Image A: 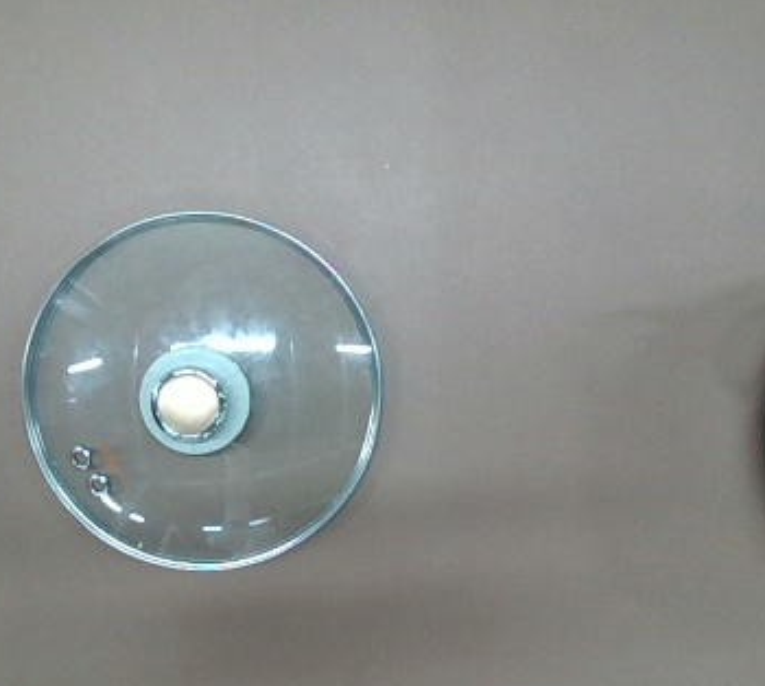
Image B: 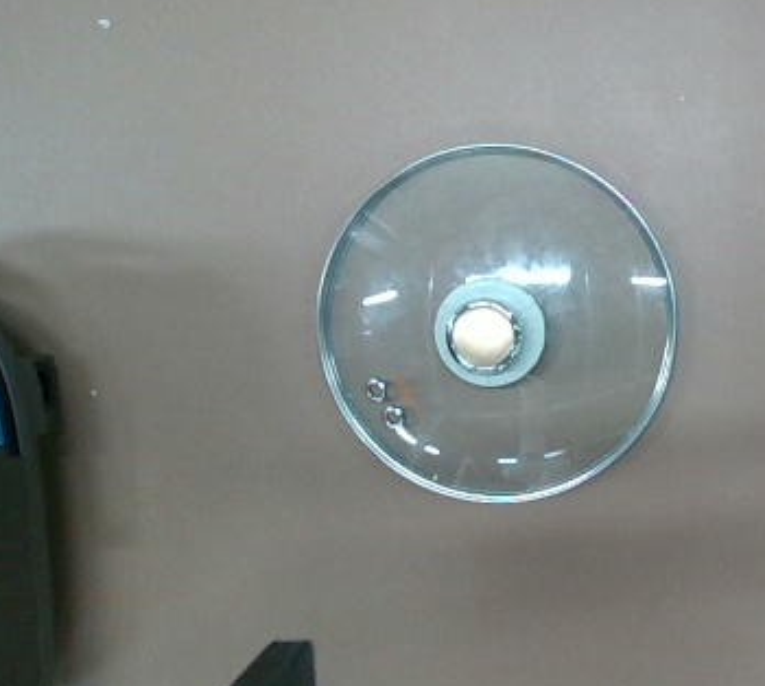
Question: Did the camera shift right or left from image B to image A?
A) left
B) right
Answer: B)

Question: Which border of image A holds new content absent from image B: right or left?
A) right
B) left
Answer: A)

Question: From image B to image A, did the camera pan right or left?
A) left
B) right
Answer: B)

